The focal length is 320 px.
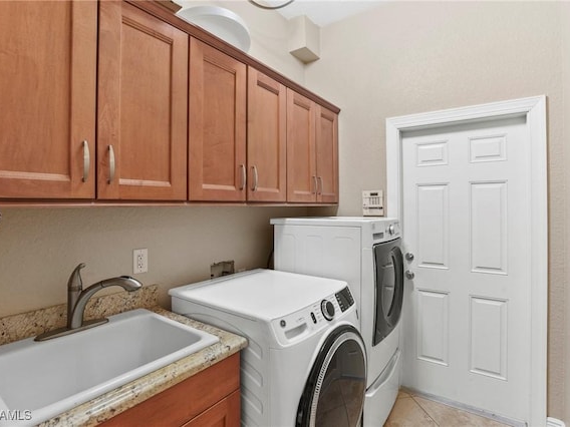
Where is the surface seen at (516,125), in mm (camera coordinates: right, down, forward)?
(1479, -561, 2062)

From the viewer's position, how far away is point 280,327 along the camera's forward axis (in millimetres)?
1179

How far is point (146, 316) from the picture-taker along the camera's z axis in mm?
1437

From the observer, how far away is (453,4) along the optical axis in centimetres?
221

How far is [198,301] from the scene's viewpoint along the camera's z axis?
1.41 m

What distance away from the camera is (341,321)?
1472 millimetres

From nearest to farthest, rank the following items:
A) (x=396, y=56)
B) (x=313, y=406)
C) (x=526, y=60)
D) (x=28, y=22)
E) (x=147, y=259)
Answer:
(x=28, y=22) < (x=313, y=406) < (x=147, y=259) < (x=526, y=60) < (x=396, y=56)

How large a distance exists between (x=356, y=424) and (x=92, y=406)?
127 centimetres

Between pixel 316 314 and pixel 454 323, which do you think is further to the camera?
pixel 454 323

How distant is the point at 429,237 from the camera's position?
2.33m

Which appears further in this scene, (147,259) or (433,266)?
(433,266)

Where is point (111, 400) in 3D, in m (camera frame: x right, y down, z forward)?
(-0.45, 0.48, 0.83)

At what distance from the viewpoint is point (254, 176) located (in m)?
1.70

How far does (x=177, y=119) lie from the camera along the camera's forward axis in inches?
51.3

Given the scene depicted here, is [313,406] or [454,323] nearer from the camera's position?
[313,406]

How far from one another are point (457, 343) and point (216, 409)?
73.0 inches

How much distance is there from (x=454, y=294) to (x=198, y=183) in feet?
6.30

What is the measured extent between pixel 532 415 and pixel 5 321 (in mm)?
2774

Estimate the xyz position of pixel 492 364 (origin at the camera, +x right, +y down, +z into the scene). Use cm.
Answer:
(138, 101, 215)

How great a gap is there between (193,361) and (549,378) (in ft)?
7.09

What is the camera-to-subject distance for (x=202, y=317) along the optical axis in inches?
55.2

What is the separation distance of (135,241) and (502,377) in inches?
95.0

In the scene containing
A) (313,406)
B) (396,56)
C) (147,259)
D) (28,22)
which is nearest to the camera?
(28,22)
